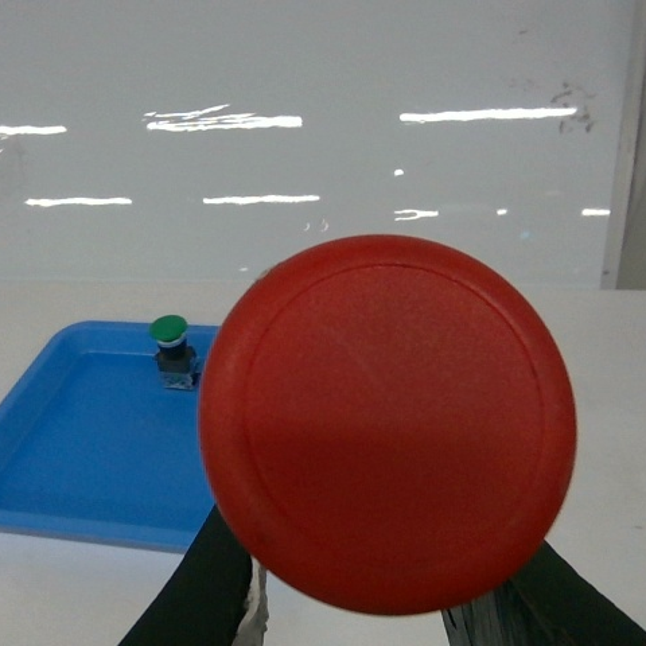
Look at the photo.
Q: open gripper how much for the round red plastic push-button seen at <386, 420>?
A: 4.4 cm
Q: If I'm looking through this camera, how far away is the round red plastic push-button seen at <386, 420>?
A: 6.1 cm
